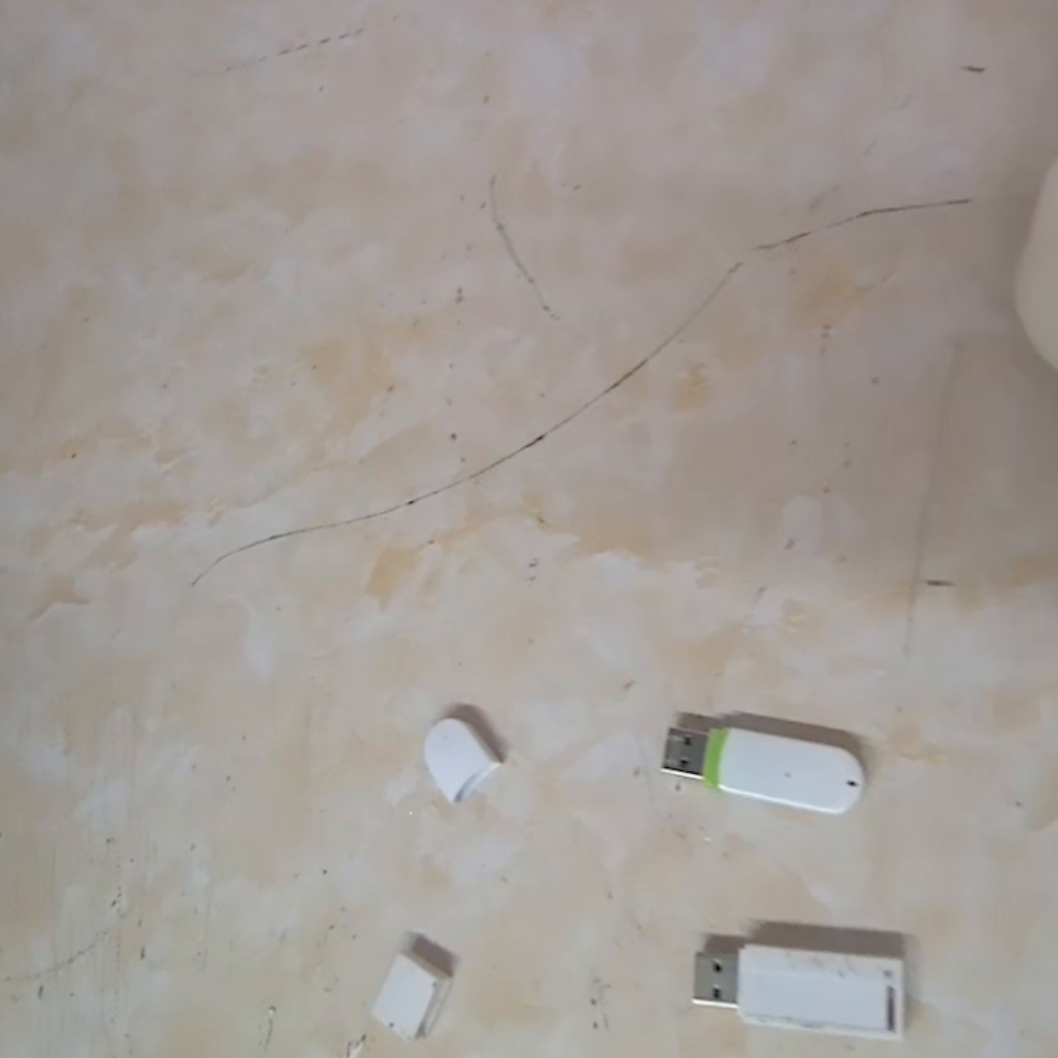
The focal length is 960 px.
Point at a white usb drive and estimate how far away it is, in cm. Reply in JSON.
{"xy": [757, 764], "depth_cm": 26.2}
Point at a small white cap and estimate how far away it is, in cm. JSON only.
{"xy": [460, 757], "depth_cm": 28.8}
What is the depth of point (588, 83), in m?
0.344
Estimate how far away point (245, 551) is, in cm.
33.8
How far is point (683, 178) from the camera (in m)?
0.323
